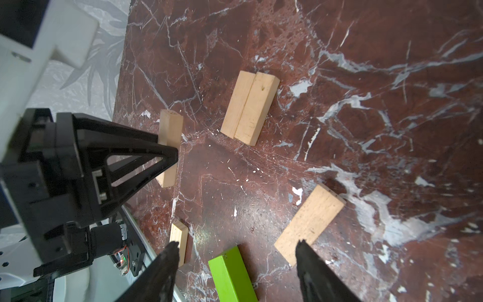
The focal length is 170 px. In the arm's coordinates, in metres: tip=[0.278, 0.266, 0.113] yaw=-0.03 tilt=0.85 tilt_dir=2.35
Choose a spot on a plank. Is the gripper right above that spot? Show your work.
Plank: at (319, 210)
Where the gripper would land: (292, 214)
Gap right in the picture: about 0.025 m
Gap up in the picture: about 0.008 m
Picture right, in the arm's axes = (cos(yaw), sin(yaw)) = (cos(-0.03), sin(-0.03)) = (1.000, -0.030)
Picture up, in the arm's axes = (-sin(yaw), cos(yaw)) = (0.030, 1.000)
Move = gap right * picture right + gap up * picture up = 0.025 * (1.000, -0.030) + 0.008 * (0.030, 1.000) = (0.025, 0.007) m
New position = tip + move = (0.278, 0.266) + (0.025, 0.007) = (0.303, 0.273) m
Length of the move = sqrt(0.025^2 + 0.007^2) = 0.026 m
Lined up (within 0.02 m)? 0.026 >= 0.02, so no
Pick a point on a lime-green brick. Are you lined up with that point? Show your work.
Lime-green brick: at (227, 265)
Where the gripper would land: (292, 214)
Gap right in the picture: about -0.073 m
Gap up in the picture: about -0.063 m
Picture right, in the arm's axes = (cos(yaw), sin(yaw)) = (cos(-0.03), sin(-0.03)) = (1.000, -0.030)
Picture up, in the arm's axes = (-sin(yaw), cos(yaw)) = (0.030, 1.000)
Move = gap right * picture right + gap up * picture up = -0.073 * (1.000, -0.030) + (-0.063) * (0.030, 1.000) = (-0.075, -0.061) m
New position = tip + move = (0.278, 0.266) + (-0.075, -0.061) = (0.203, 0.205) m
Length of the move = sqrt((-0.075)^2 + (-0.061)^2) = 0.097 m
Lined up (within 0.02 m)? 0.097 >= 0.02, so no
